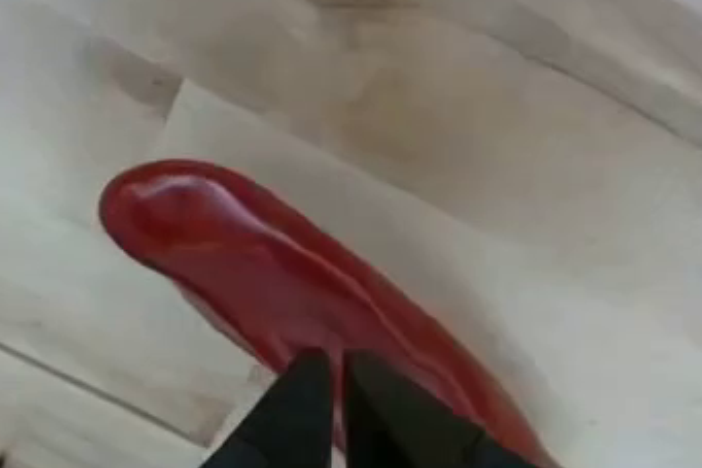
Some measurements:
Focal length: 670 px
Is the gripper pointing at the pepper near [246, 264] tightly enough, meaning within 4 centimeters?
yep
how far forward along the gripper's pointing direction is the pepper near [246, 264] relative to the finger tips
30 millimeters
